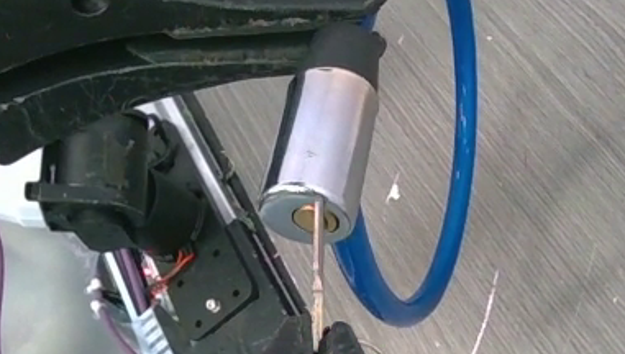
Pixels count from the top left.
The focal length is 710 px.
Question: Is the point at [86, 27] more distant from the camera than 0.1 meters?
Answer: yes

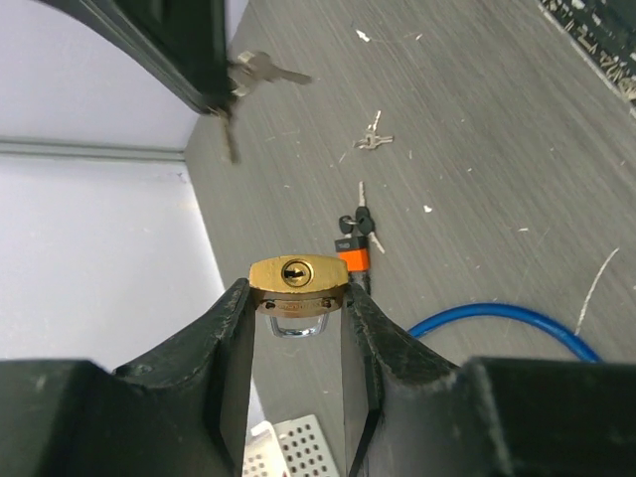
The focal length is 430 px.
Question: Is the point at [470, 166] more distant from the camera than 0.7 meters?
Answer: no

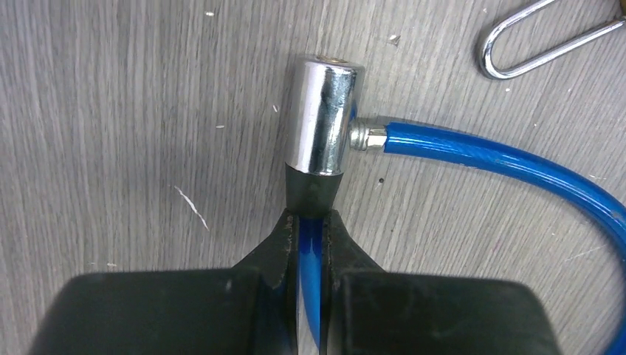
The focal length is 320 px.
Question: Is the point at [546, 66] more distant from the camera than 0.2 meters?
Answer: no

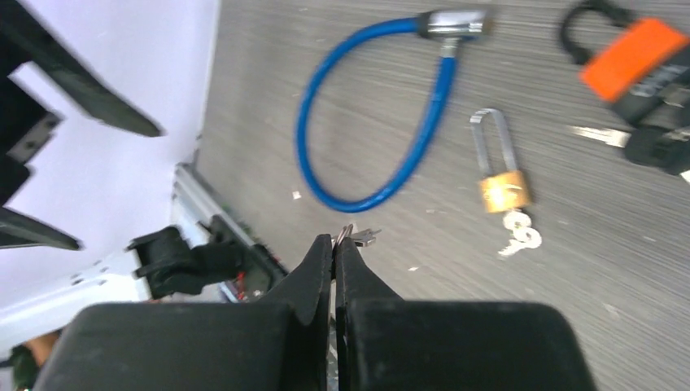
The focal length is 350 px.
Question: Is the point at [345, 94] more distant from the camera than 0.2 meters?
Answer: yes

